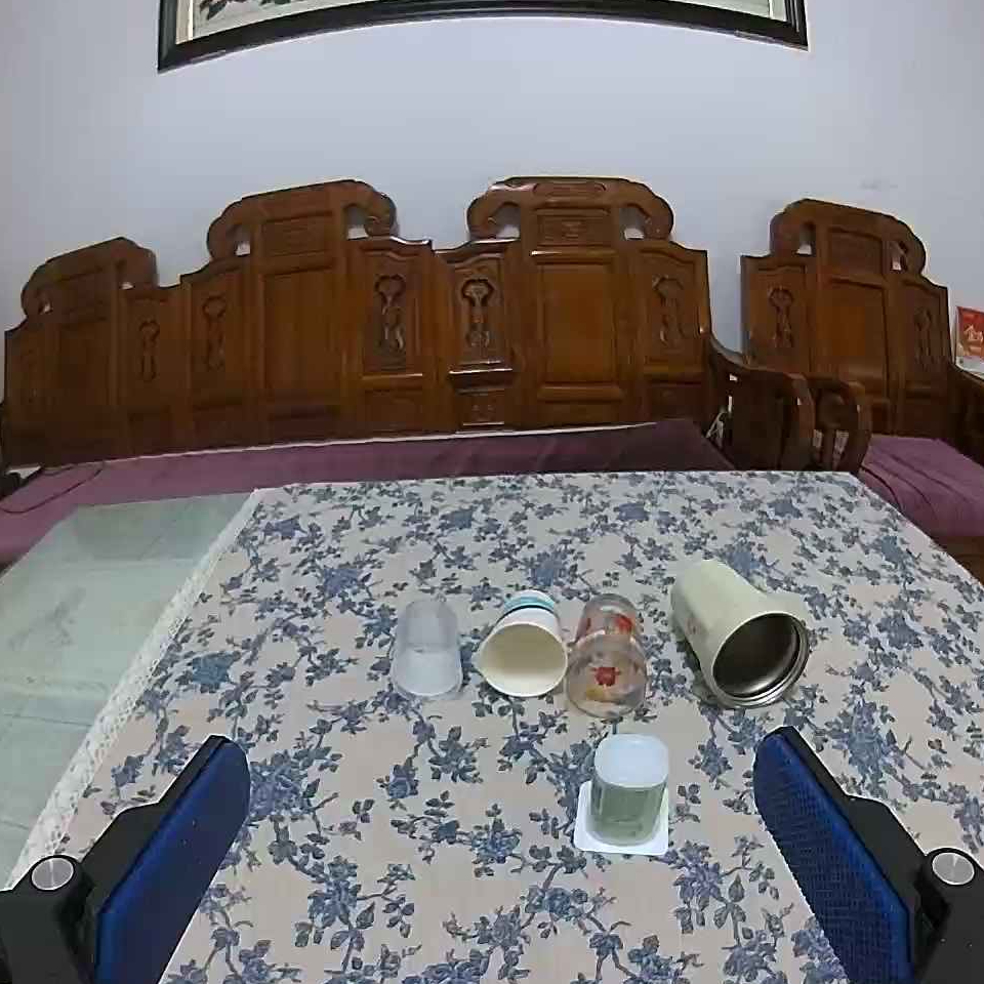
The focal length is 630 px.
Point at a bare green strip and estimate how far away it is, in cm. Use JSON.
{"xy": [93, 603], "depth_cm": 66.8}
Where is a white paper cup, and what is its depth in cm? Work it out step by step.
Pixel: (526, 645)
Opposite edges: (492, 624), (565, 670)
Apparent size = √((565 - 492)² + (670 - 624)²) = 86 px
Actual size ≈ 7.1 cm
Depth = focal length × actual size / apparent size = 630 × 7.1 / 86 = 52.0 cm
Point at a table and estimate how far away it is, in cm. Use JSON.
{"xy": [526, 970], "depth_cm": 30.3}
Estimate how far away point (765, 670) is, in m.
0.508
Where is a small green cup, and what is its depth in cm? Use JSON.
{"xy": [628, 786], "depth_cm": 35.4}
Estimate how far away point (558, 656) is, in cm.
50.2
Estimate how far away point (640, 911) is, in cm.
33.4
